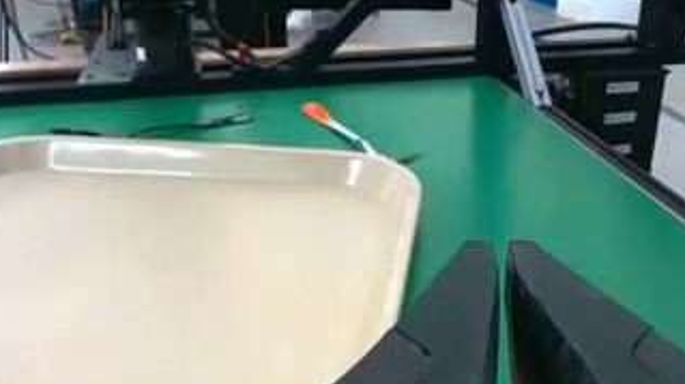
What's the camera depth reading for the surface at (33, 194) (inches)? Use a full sentence. Answer: In this image, the depth of the surface at (33, 194) is roughly 19.6 inches.
What's the camera depth reading for the surface at (434, 170) (inches)? Use a full sentence. Answer: In this image, the depth of the surface at (434, 170) is roughly 20.9 inches.
What's the camera depth reading for the surface at (166, 350) (inches)? Use a full sentence. Answer: In this image, the depth of the surface at (166, 350) is roughly 14.0 inches.
What's the camera depth reading for the surface at (37, 350) (inches)? Use a full sentence. Answer: In this image, the depth of the surface at (37, 350) is roughly 14.1 inches.
What's the camera depth reading for the surface at (559, 43) (inches)? Use a full sentence. Answer: In this image, the depth of the surface at (559, 43) is roughly 31.4 inches.
What's the camera depth reading for the surface at (449, 74) (inches)? Use a full sentence. Answer: In this image, the depth of the surface at (449, 74) is roughly 29.5 inches.
